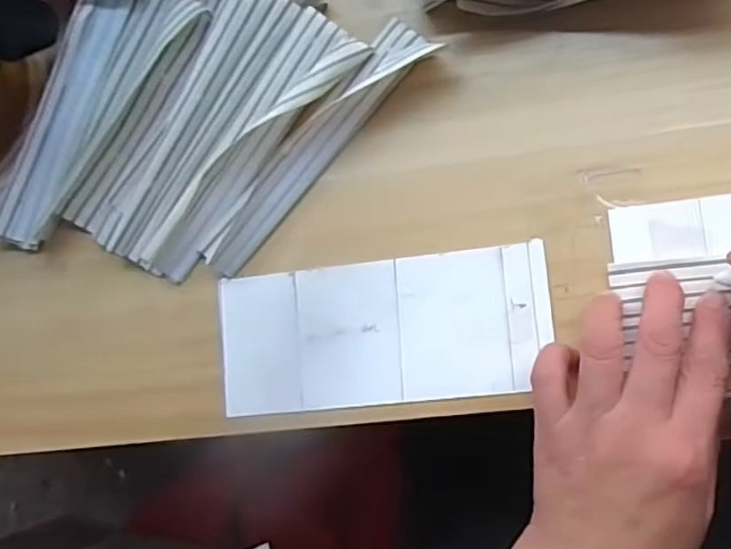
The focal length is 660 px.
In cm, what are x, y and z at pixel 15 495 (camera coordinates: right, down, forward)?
(-65.2, 41.6, 139.1)

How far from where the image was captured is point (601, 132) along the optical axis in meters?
0.330

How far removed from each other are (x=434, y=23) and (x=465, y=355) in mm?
182

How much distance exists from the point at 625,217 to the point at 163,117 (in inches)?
10.44

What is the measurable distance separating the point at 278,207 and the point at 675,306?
0.215m

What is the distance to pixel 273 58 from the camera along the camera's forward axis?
1.224ft

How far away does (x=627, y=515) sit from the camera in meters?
0.271

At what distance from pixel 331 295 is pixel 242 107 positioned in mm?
116

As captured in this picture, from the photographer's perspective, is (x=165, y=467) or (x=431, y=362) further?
(x=165, y=467)

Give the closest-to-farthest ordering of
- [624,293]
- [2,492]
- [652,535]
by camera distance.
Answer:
1. [652,535]
2. [624,293]
3. [2,492]

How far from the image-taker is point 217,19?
38.1cm

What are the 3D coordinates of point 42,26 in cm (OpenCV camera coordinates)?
(-18.2, -14.3, 40.1)

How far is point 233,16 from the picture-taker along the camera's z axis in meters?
0.374

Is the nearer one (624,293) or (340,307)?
(624,293)

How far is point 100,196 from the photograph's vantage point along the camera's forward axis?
16.20 inches

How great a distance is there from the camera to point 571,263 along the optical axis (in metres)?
0.330

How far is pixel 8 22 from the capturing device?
15.31 inches

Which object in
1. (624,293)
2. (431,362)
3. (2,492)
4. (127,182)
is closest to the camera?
(624,293)

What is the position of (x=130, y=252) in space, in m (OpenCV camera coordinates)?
(-0.131, -0.014, 0.400)

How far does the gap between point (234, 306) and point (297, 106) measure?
11.7 centimetres

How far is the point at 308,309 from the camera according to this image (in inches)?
14.76

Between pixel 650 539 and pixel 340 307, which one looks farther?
pixel 340 307

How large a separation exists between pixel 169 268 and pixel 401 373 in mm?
148
